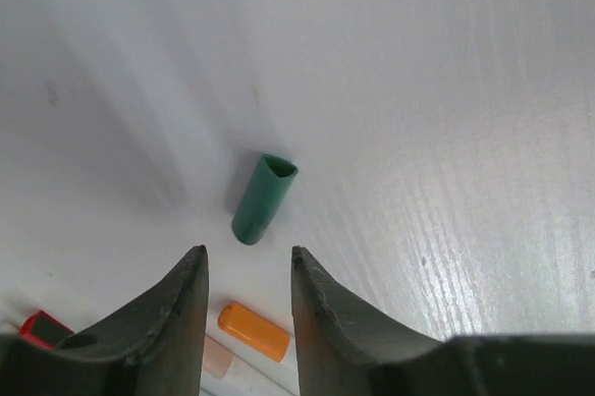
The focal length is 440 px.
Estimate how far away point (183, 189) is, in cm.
15.0
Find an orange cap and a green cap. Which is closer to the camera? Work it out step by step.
Orange cap: pixel (244, 325), depth ≈ 18.1 cm
Green cap: pixel (274, 173), depth ≈ 14.2 cm
Compare the depths: 14.2 < 18.1
Closer: green cap
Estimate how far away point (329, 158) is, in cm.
13.9
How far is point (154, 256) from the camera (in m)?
0.170
